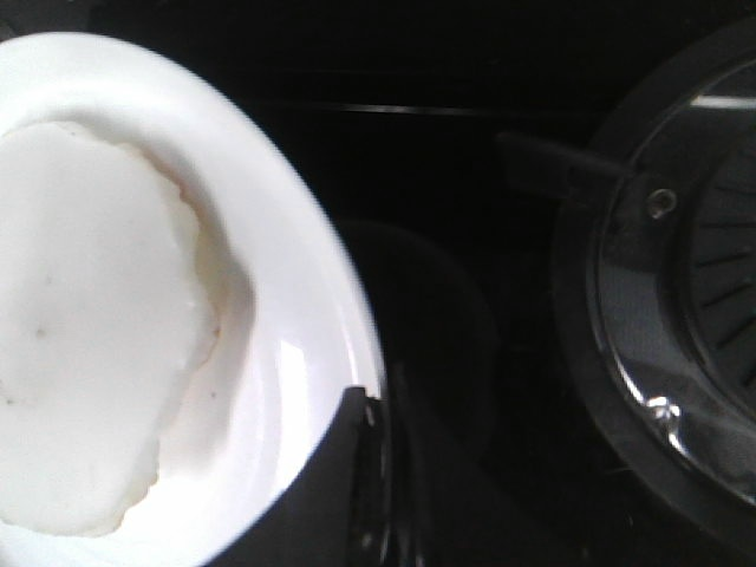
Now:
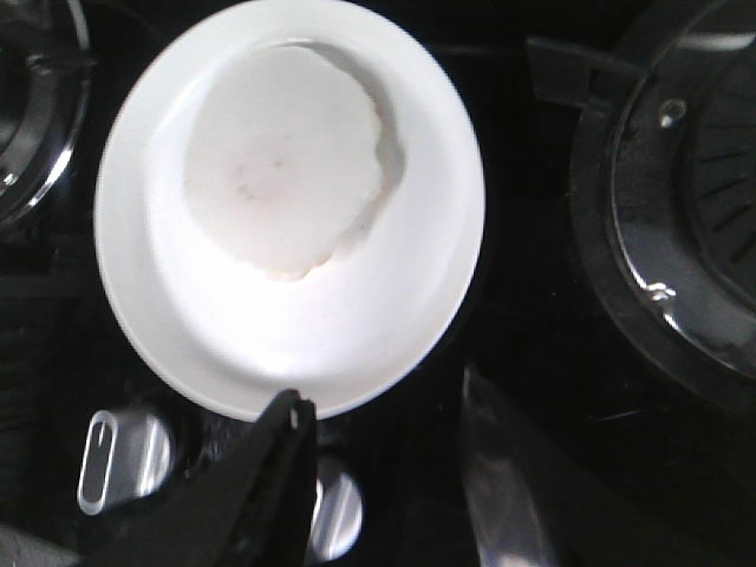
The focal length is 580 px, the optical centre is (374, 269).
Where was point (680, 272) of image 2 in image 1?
[684, 385]
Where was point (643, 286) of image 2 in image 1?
[641, 401]
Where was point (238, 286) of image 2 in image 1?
hidden
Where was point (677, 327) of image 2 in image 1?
[685, 452]
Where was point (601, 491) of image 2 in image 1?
on the gripper
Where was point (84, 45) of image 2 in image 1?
hidden
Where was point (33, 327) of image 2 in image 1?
out of view
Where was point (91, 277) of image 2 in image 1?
hidden
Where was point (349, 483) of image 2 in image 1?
out of view
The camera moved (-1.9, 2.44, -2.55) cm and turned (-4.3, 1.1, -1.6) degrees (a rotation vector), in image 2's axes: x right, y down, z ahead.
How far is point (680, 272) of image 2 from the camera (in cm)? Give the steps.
Match in image 1: (684, 385)
Lens distortion: small
With the camera's turn undone = (684, 385) rotated by (4.3, -1.1, 1.6) degrees = (663, 348)
Shift in y = 348 - 272 = 76 px
Pixels from centre = 348 - 269 = 79 px
Depth = (focal length * move down - pixels from centre * move ahead) / shift = (580 * 2.44 - 79 * (-2.55)) / 76 = (1415.2 - (-201.45)) / 76 = 1616.65 / 76 = 21.3 cm
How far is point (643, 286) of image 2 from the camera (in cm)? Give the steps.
Match in image 1: (641, 401)
Lens distortion: small
With the camera's turn undone = (641, 401) rotated by (4.3, -1.1, 1.6) degrees = (621, 362)
Shift in y = 362 - 286 = 76 px
Pixels from centre = 362 - 269 = 93 px
Depth = (focal length * move down - pixels from centre * move ahead) / shift = (580 * 2.44 - 93 * (-2.55)) / 76 = (1415.2 - (-237.15)) / 76 = 1652.35 / 76 = 21.7 cm
